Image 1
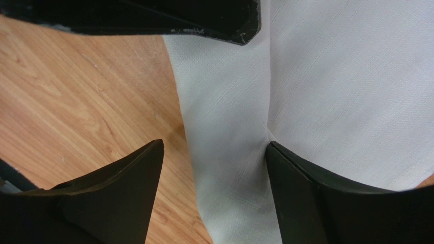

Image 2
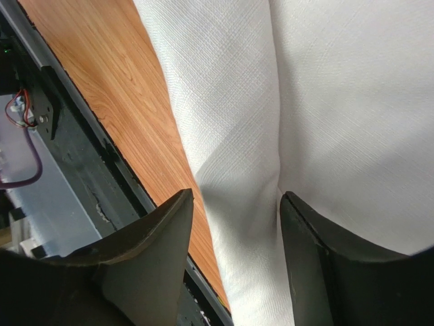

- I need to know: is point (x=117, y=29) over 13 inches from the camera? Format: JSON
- {"result": false}
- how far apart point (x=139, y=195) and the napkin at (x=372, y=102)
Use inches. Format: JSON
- {"result_in": 9.8}
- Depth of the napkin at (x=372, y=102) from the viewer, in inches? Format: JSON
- {"result_in": 4.6}
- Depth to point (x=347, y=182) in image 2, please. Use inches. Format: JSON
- {"result_in": 5.3}
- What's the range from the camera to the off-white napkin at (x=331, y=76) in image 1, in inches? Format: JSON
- {"result_in": 5.7}
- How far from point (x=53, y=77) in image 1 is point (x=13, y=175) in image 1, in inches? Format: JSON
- {"result_in": 4.0}
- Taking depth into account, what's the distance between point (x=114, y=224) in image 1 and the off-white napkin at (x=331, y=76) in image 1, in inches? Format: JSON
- {"result_in": 5.8}
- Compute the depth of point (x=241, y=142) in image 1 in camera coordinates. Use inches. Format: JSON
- {"result_in": 5.5}
